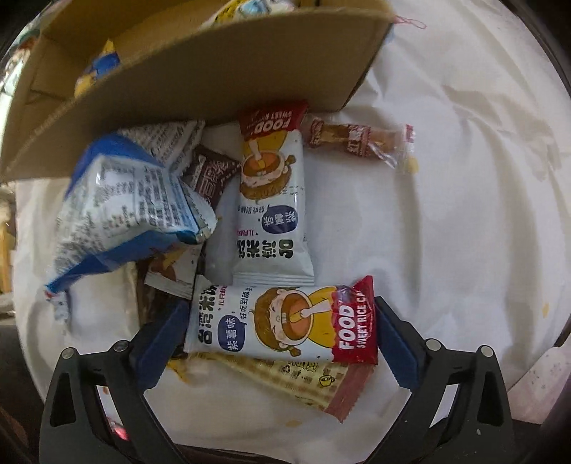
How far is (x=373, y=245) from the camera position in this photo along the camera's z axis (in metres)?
0.107

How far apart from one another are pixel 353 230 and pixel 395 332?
56 millimetres

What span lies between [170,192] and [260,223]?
1.80 inches

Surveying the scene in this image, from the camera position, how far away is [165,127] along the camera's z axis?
101 mm

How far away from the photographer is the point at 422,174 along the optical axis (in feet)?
0.331

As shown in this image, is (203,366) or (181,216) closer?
(181,216)

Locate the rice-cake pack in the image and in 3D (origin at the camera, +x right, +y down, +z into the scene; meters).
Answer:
(282, 321), at (0.003, 0.037, 0.091)

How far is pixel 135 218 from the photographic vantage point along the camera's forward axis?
0.066 metres

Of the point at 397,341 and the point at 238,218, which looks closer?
the point at 397,341

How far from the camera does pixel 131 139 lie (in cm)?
8.5

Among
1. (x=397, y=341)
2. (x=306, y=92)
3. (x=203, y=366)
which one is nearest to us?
(x=397, y=341)

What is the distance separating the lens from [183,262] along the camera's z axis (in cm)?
10.2

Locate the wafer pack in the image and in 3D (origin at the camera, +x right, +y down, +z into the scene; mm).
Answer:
(303, 378), at (13, 69, 91)

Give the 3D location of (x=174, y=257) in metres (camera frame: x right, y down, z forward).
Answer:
(-0.051, 0.010, 0.101)

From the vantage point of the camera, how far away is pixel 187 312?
0.319 ft

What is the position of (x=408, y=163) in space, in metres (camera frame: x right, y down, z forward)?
(0.074, -0.041, 0.102)

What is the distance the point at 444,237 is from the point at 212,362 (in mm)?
155

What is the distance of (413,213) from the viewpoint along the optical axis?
102mm

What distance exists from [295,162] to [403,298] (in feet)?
0.301
